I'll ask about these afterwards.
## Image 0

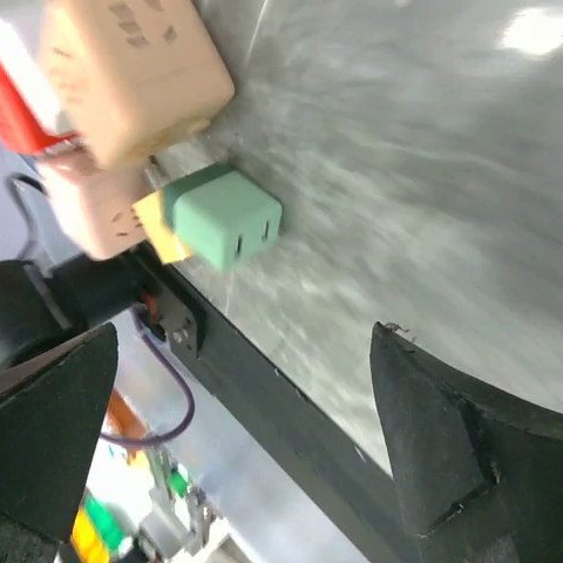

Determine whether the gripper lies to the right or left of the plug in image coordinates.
Right.
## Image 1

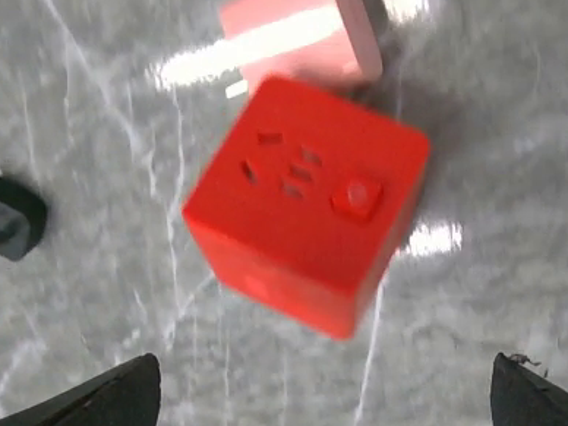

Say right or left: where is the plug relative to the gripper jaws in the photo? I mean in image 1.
Left.
